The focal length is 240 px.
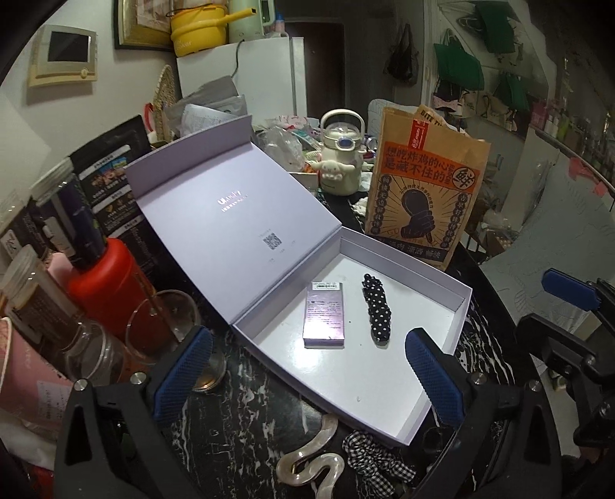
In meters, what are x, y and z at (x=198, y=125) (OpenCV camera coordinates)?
(-0.235, -0.294, 0.417)

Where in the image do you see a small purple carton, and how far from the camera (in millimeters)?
(324, 315), 296 millimeters

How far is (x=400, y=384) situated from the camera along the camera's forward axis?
0.24 meters

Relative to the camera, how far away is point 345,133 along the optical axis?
1.425 ft

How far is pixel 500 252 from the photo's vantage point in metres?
1.12

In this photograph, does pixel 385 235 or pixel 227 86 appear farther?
pixel 227 86

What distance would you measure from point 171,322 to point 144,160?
209 millimetres

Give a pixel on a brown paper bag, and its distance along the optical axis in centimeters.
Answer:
(425,192), 28.2 centimeters

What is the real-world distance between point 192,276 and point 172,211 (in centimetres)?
9.8

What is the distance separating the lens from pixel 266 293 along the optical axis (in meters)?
0.28

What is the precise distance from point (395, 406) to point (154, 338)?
0.29 metres

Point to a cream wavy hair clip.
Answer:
[309,466]

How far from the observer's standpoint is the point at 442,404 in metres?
0.07

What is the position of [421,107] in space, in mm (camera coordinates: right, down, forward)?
(156, -207, 242)

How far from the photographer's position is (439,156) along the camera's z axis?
240mm

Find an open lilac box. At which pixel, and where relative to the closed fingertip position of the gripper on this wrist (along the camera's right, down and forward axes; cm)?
(384, 390), offset (9.1, 11.8, 10.4)

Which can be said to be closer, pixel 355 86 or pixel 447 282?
pixel 447 282

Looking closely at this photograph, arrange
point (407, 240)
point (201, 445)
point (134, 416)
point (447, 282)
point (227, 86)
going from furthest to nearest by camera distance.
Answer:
point (227, 86) > point (407, 240) > point (447, 282) > point (201, 445) > point (134, 416)

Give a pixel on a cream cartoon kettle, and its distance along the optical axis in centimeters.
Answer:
(342,154), 44.7 centimeters

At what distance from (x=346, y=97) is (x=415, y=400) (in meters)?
3.96

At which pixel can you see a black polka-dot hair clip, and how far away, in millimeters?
[376, 310], 290 millimeters

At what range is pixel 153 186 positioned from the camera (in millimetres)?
274

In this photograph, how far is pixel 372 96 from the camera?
2312 millimetres
